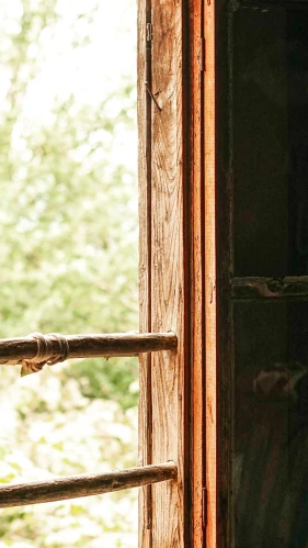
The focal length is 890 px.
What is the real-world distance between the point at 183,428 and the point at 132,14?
5534 millimetres

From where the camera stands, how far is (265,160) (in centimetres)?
225

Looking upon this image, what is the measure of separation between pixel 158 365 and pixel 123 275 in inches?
187

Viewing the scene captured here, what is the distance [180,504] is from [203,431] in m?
0.22

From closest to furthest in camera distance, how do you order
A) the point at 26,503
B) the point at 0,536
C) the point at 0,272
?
the point at 26,503
the point at 0,536
the point at 0,272

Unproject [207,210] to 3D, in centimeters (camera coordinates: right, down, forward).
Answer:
(13, -15, 219)

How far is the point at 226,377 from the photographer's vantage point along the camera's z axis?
2.17 meters

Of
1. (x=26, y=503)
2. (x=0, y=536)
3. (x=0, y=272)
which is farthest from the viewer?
(x=0, y=272)

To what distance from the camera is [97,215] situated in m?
7.19

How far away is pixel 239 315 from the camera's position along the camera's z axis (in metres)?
2.21

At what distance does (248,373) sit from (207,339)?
0.14 meters

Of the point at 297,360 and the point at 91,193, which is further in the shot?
the point at 91,193

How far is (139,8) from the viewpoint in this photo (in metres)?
2.56

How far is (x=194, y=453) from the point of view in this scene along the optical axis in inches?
88.9

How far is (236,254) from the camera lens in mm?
2217

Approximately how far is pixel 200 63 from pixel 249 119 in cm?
18

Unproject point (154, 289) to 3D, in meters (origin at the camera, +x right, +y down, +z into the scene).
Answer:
(0.00, 0.04, 2.42)

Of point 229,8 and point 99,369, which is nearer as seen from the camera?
point 229,8

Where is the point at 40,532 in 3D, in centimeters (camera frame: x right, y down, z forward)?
(-72, 163, 550)

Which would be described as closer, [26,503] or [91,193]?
[26,503]

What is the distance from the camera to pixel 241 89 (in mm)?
2211

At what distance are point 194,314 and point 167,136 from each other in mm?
475

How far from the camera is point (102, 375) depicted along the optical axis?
6.94 meters
